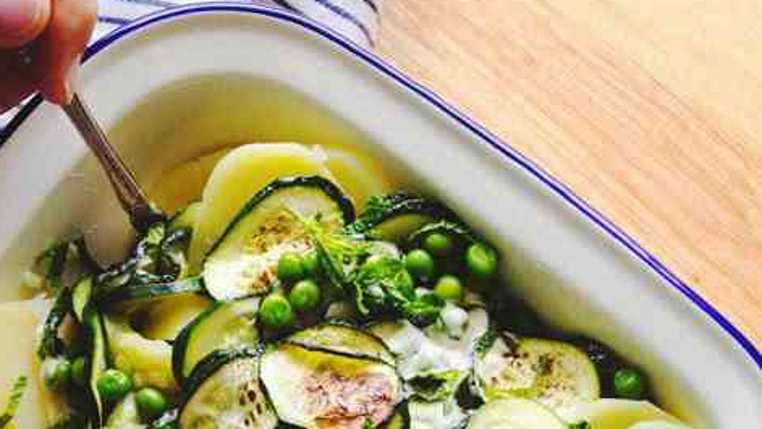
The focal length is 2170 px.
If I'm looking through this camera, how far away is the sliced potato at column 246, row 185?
~60.0 centimeters

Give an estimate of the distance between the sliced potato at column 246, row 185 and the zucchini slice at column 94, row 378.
~6.8 centimeters

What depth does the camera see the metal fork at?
~59.1 centimeters

